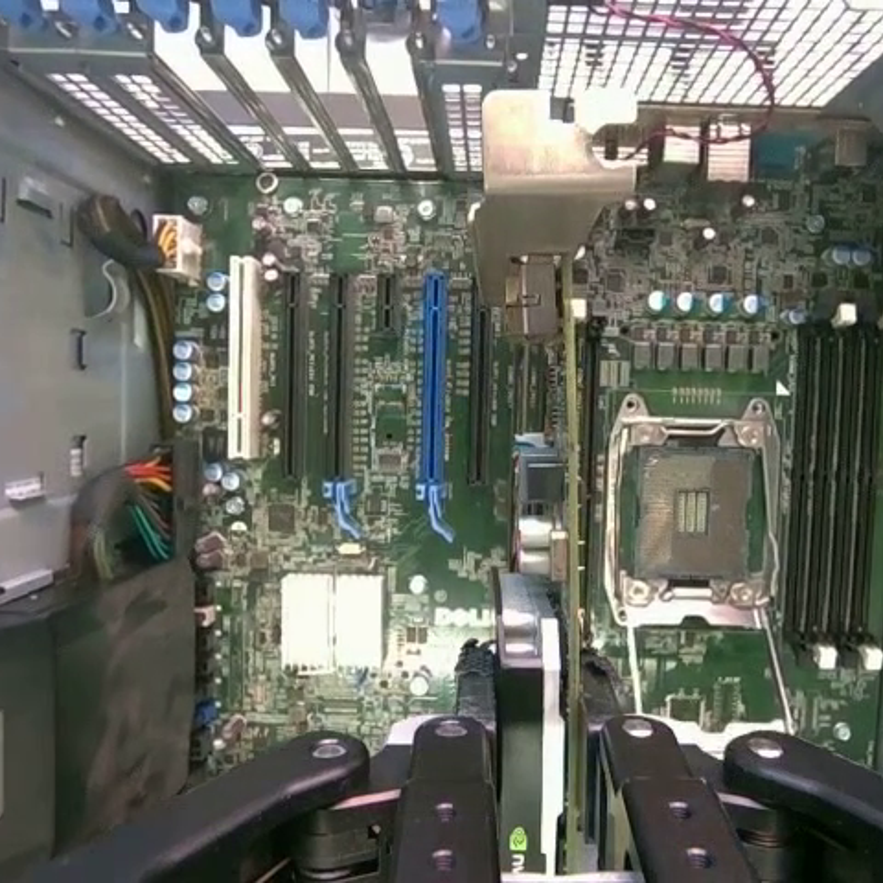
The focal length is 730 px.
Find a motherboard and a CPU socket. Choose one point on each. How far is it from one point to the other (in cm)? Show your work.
Motherboard: at (363, 405), depth ≈ 31.8 cm
CPU socket: at (690, 492), depth ≈ 32.0 cm
Offset across the image ≈ 14.9 cm
Depth offset = 32.0 − 31.8 = 0.2 cm
Total distance = √(offset across the image² + depth offset²) = √(14.9² + 0.2²) = 14.9 cm
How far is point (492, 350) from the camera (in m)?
0.32
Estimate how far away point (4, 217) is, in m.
0.22
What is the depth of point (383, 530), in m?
0.32
